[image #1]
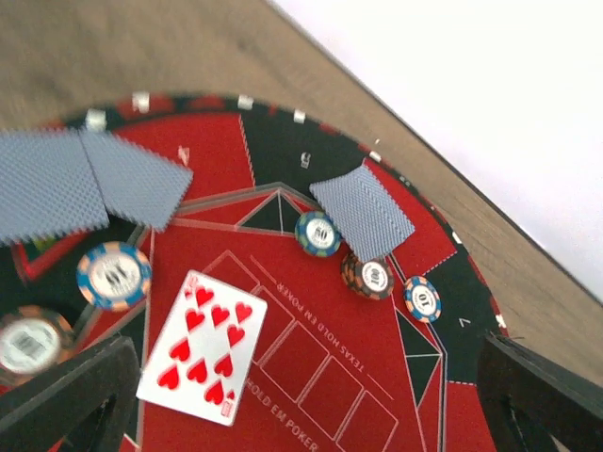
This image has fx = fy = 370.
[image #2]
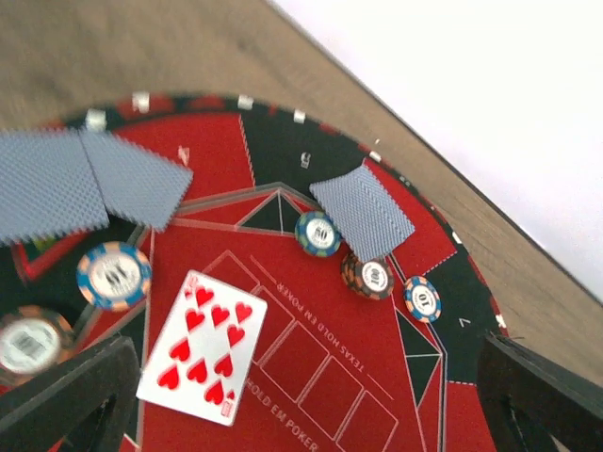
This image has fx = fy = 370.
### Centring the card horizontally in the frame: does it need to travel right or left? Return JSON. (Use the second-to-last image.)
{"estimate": "right"}

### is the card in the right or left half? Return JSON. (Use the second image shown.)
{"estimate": "left"}

